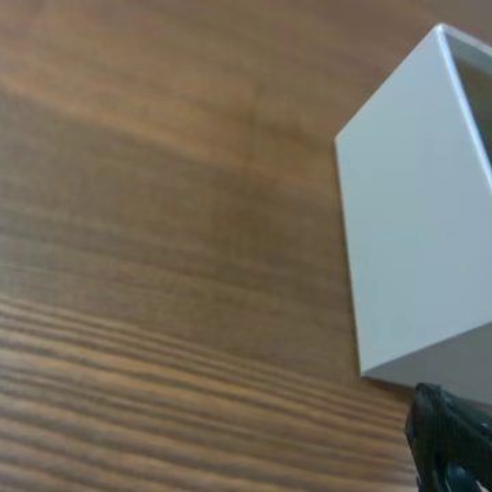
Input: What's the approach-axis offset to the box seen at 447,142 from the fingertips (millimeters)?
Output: 152 millimeters
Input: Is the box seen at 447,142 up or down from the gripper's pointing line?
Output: Up
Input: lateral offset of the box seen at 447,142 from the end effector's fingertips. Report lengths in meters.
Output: Right: 0.126 meters
